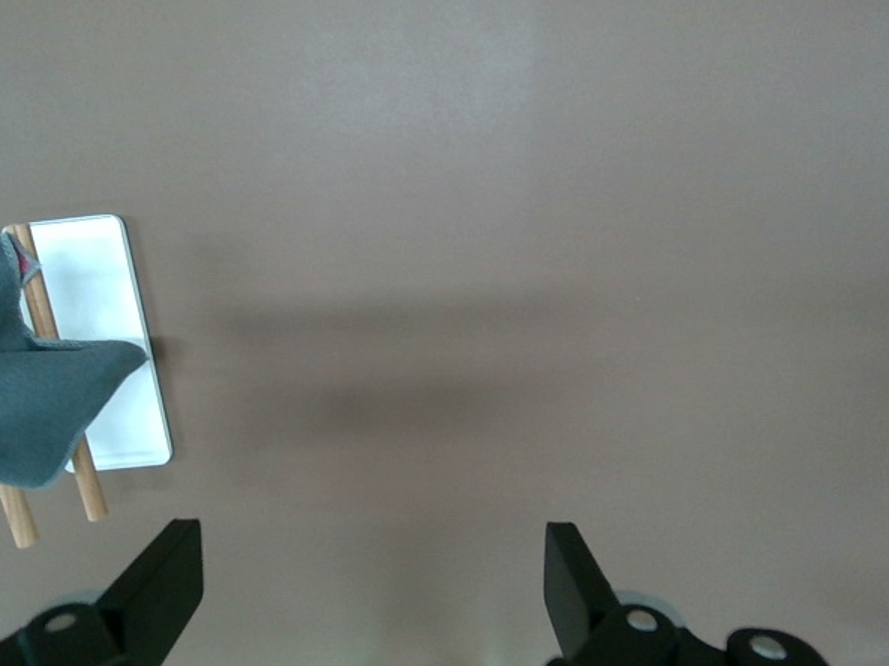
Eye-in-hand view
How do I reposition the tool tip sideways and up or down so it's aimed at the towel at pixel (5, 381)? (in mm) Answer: Left 250 mm and up 0 mm
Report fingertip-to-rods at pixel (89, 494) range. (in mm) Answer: 400 mm
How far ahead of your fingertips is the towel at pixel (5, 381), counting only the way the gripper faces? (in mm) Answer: 202 mm
